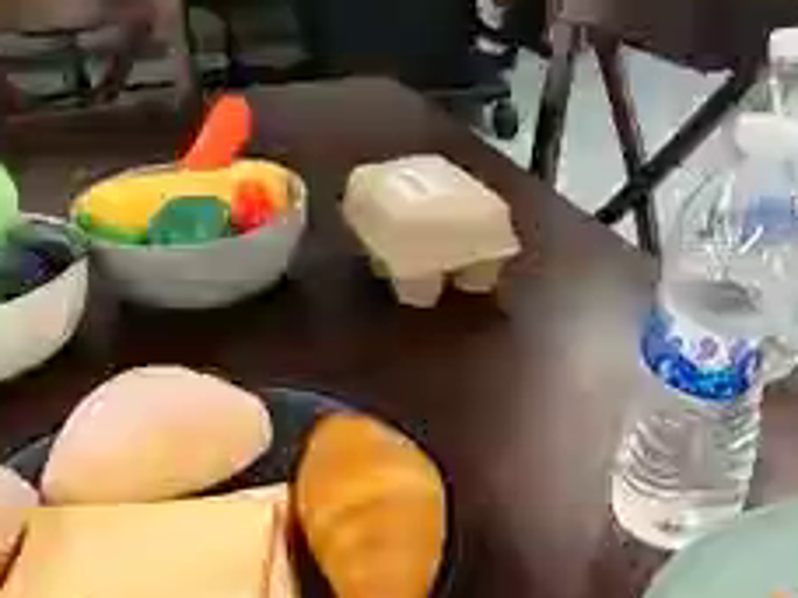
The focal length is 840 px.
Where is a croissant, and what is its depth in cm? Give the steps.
Position in the image: (372, 494)
Opposite edges: (299, 522), (446, 522)
Apparent size = 446 - 299 = 147 px
True size: about 6.4 cm
Depth = focal length * true size / apparent size = 840 * 6.4 / 147 = 36.6 cm
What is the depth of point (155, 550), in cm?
34.5
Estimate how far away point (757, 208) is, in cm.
31.7
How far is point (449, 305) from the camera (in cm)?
59.6
